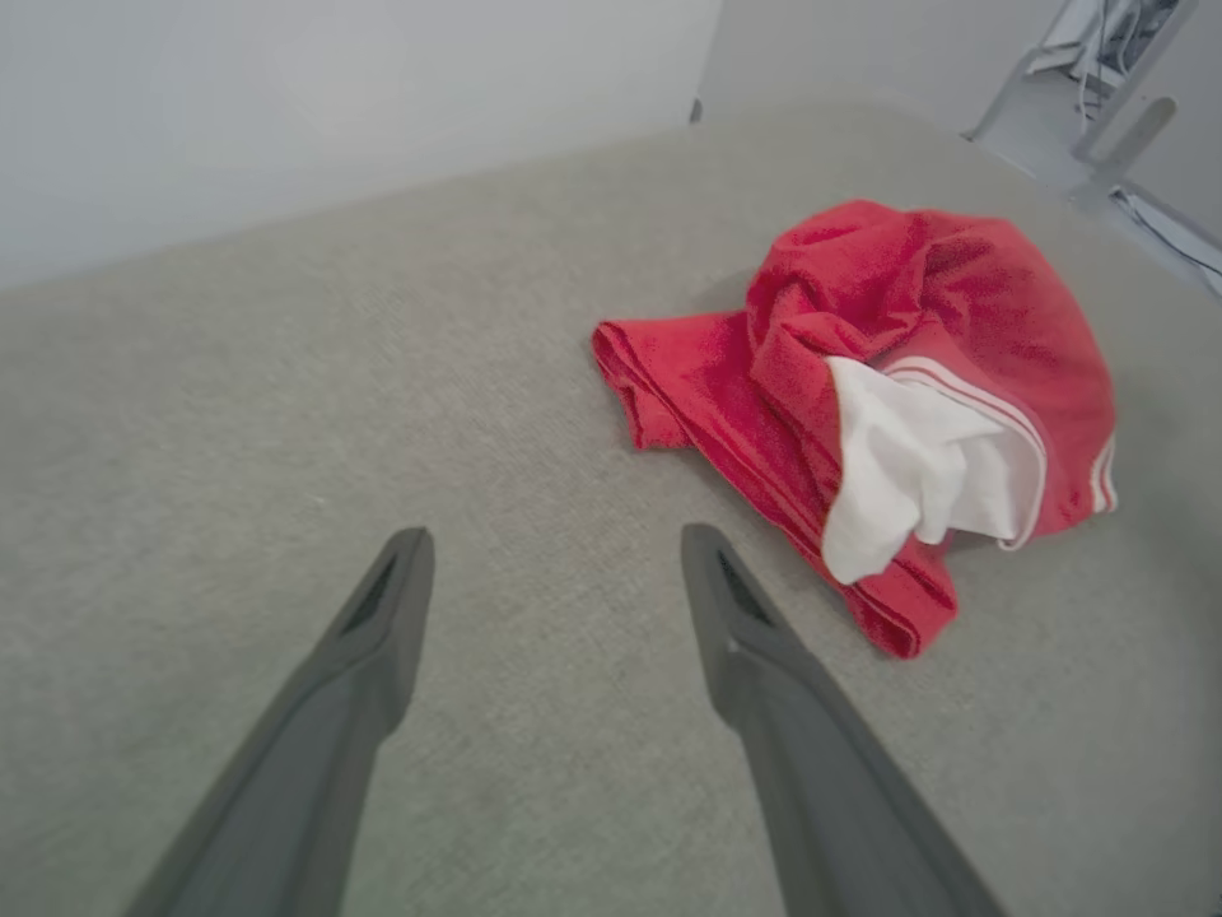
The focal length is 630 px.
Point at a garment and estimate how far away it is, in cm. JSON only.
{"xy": [887, 399], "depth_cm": 21.8}
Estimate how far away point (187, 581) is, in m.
0.200
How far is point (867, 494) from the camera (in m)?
0.207
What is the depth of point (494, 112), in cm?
52.6
